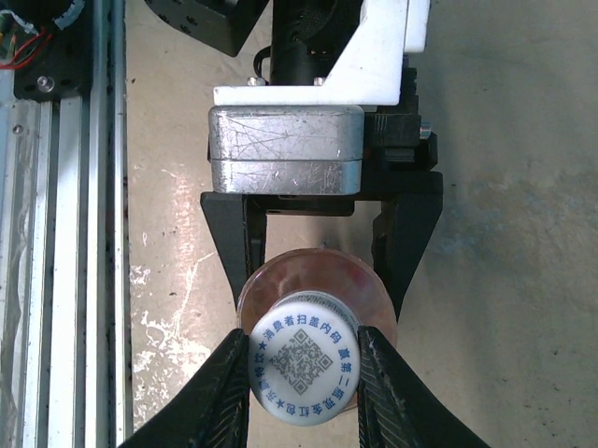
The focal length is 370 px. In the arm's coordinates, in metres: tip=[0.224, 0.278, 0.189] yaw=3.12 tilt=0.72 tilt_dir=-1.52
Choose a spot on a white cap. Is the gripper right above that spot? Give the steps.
White cap: pixel (304, 355)
Where the gripper would land: (304, 346)
Error right in the picture ≈ 0.000 m
Error up in the picture ≈ -0.001 m
Picture right, in the arm's axes = (cos(yaw), sin(yaw)) = (cos(3.12), sin(3.12)) = (-1.000, 0.022)
Picture up, in the arm's axes = (-sin(yaw), cos(yaw)) = (-0.022, -1.000)
Move = error right × picture right + error up × picture up = 0.000 × (-1.000, 0.022) + (-0.001) × (-0.022, -1.000) = (0.000, 0.001) m
New position = tip + move = (0.224, 0.278) + (0.000, 0.001) = (0.224, 0.279) m
Length of the move = √(0.000² + 0.001²) = 0.001 m
Lined up (within 0.02 m)? 0.001 < 0.02, so yes
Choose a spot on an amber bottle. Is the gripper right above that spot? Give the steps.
Amber bottle: pixel (278, 286)
Where the gripper would land: (304, 346)
Error right in the picture ≈ -0.011 m
Error up in the picture ≈ 0.018 m
Picture right, in the arm's axes = (cos(yaw), sin(yaw)) = (cos(3.12), sin(3.12)) = (-1.000, 0.022)
Picture up, in the arm's axes = (-sin(yaw), cos(yaw)) = (-0.022, -1.000)
Move = error right × picture right + error up × picture up = -0.011 × (-1.000, 0.022) + 0.018 × (-0.022, -1.000) = (0.011, -0.018) m
New position = tip + move = (0.224, 0.278) + (0.011, -0.018) = (0.235, 0.260) m
Length of the move = √(0.011² + (-0.018)²) = 0.021 m
Lined up (within 0.02 m)? 0.021 ≥ 0.02, so no
